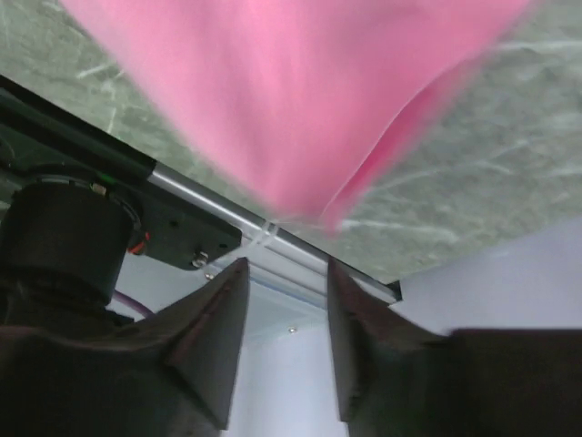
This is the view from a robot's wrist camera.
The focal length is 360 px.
Prompt: What's the depth to pixel 27,250? Reply in plain English.
Response: 163 mm from the camera.

Prompt: How far into the scene is pixel 354,350, counting from the camera? Reply in plain English.
Response: That's 69 mm.

Prompt: From where this photo was taken, how far away is pixel 113,179? Reply in plain English.
Response: I'd estimate 201 mm.

Prompt: Give me the depth of pixel 167,364. Reply in plain English.
Response: It's about 60 mm away.

Prompt: What's the spatial distance between pixel 556,287 and pixel 354,350? Reply in plain English.
Response: Somewhere around 282 mm.

Prompt: Determine whether pixel 248,256 is positioned at a distance of less than 200 mm from the camera.
Response: No

Prompt: As seen in the photo, which lies farther from the camera: pixel 556,287 or pixel 410,123? Reply in plain English.
Response: That would be pixel 556,287.

Prompt: If you stretched a string from pixel 410,123 straight to pixel 113,179, how long would it be? Reply in plain English.
Response: About 167 mm.

